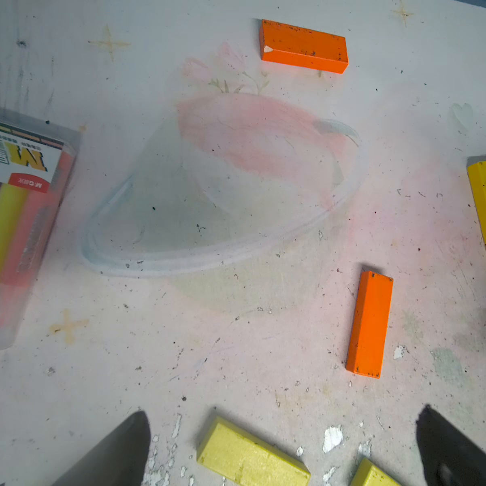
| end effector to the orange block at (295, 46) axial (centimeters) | 25.9 |
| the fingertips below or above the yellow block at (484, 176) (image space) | below |
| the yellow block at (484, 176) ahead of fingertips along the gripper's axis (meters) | 0.256 |
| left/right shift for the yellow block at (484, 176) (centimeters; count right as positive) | 23.0 |
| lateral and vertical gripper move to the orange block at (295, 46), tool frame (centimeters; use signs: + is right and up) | 1.1, 13.9 |
